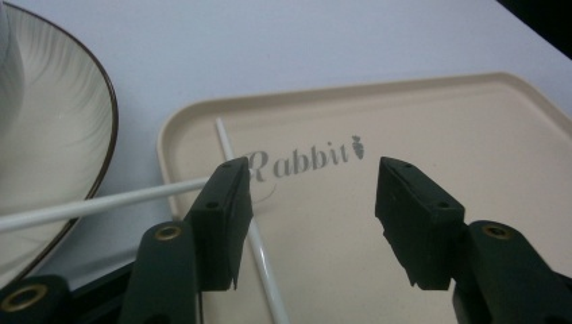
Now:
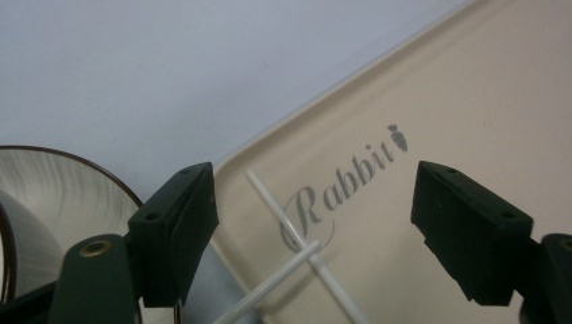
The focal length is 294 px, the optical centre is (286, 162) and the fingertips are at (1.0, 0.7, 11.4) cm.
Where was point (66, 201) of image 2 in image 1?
[47, 73]
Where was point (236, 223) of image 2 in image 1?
[188, 153]
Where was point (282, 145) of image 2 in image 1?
[256, 113]
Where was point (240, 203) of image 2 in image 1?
[200, 140]
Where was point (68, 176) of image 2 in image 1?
[58, 52]
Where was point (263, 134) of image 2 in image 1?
[243, 95]
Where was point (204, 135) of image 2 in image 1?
[192, 82]
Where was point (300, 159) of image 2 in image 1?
[266, 130]
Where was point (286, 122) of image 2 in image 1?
[267, 95]
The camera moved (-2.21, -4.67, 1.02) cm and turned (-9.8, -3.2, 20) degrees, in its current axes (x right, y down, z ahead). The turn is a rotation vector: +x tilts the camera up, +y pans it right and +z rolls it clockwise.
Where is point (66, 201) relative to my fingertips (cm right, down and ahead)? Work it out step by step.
Same point in image 1: (47, 73)
Lens distortion: small
With the camera's turn undone = (47, 73) rotated by (9.8, 3.2, -20) degrees = (40, 108)
Parallax in y = 108 - 201 = -93 px
Pixels from centre = 108 - 162 = -54 px
Depth = (focal length × move down - pixels from centre × move ahead) / parallax = (294 × (-4.67) - (-54) × 1.02) / (-93) = (-1372.98 - (-55.08)) / (-93) = -1317.9 / (-93) = 14.2 cm
Right of the camera ≈ -10.8 cm
Down from the camera ≈ 1.9 cm
From the fingertips = (right, down, depth) - fingertips = (-10.8, 1.9, 14.2) - (1.0, 0.7, 11.4) = (-11.8, 1.2, 2.8) cm
Between the fingers? no
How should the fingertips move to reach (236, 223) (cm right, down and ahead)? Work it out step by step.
Same point in image 1: (188, 153)
Lens distortion: small
With the camera's turn undone = (188, 153) rotated by (9.8, 3.2, -20) degrees = (199, 135)
Parallax in y = 135 - 223 = -88 px
Pixels from centre = 135 - 162 = -27 px
Depth = (focal length × move down - pixels from centre × move ahead) / parallax = (294 × (-4.67) - (-27) × 1.02) / (-88) = (-1372.98 - (-27.54)) / (-88) = -1345.44 / (-88) = 15.3 cm
Right of the camera = (x - centre x) × depth / focal length = (236 - 286) × 15.3 / 294 = -2.6 cm
Down from the camera = (y - centre y) × depth / focal length = (223 - 162) × 15.3 / 294 = 3.2 cm
From the fingertips = (right, down, depth) - fingertips = (-2.6, 3.2, 15.3) - (1.0, 0.7, 11.4) = (-3.6, 2.5, 3.9) cm
Between the fingers? no
